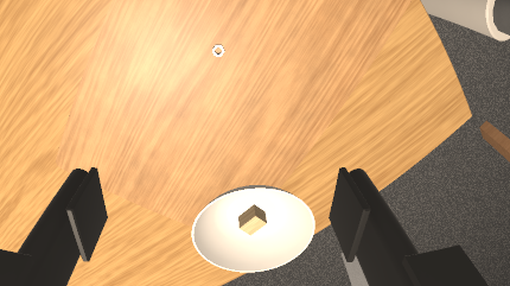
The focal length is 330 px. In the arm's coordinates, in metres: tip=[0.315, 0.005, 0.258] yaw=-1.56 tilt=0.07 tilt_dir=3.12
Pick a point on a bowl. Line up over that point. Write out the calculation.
Bowl: pixel (263, 245)
Spot straight below the gripper: (218, 29)
Offset right in the image ≈ 0.074 m
Offset up in the image ≈ -0.339 m
Image right, in the arm's axes = (cos(yaw), sin(yaw)) = (cos(-1.56), sin(-1.56)) = (0.011, -1.000)
Image up, in the arm's axes = (-sin(yaw), cos(yaw)) = (1.000, 0.011)
Move = offset right * image right + offset up * image up = 0.074 * (0.011, -1.000) + (-0.339) * (1.000, 0.011) = (-0.338, -0.078) m
New position = tip + move = (0.315, 0.005) + (-0.338, -0.078) = (-0.023, -0.073) m
Distance to move = sqrt((-0.338)^2 + (-0.078)^2) = 0.347 m
Lined up to begin with (within 0.02 m)? 0.347 >= 0.02, so no
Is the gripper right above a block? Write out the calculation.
Block: pixel (252, 220)
Spot straight below the gripper: (218, 29)
Offset right in the image ≈ 0.049 m
Offset up in the image ≈ -0.268 m
Image right, in the arm's axes = (cos(yaw), sin(yaw)) = (cos(-1.56), sin(-1.56)) = (0.011, -1.000)
Image up, in the arm's axes = (-sin(yaw), cos(yaw)) = (1.000, 0.011)
Move = offset right * image right + offset up * image up = 0.049 * (0.011, -1.000) + (-0.268) * (1.000, 0.011) = (-0.267, -0.052) m
New position = tip + move = (0.315, 0.005) + (-0.267, -0.052) = (0.048, -0.047) m
Distance to move = sqrt((-0.267)^2 + (-0.052)^2) = 0.272 m
Lined up (within 0.02 m)? 0.272 >= 0.02, so no
